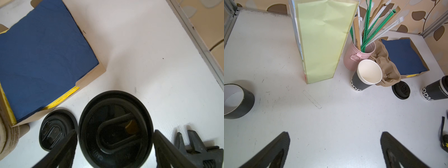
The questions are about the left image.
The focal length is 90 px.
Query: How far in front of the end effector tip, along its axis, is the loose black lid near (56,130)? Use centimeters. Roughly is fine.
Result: About 8 centimeters.
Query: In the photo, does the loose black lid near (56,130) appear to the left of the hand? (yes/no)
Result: Yes.
